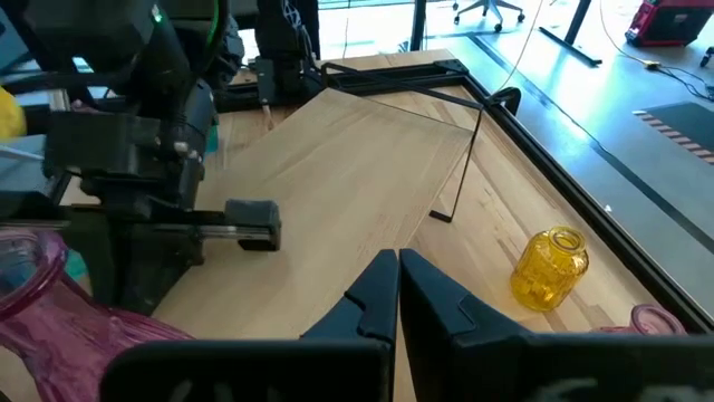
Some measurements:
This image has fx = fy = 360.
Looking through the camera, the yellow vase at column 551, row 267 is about 364mm away.
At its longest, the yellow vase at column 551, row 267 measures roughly 104mm.
